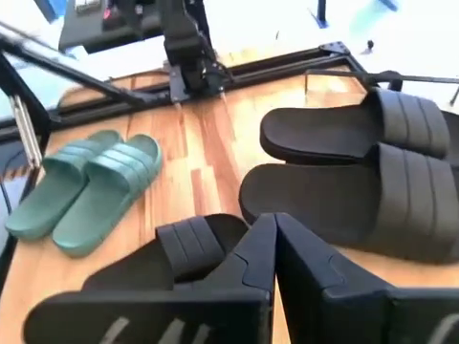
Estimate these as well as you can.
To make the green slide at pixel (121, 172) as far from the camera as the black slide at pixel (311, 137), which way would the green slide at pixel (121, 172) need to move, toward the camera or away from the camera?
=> toward the camera
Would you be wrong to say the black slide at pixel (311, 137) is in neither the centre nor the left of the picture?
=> no
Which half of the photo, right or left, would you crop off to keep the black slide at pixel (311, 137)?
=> left
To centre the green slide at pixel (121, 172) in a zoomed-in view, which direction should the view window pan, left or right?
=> left
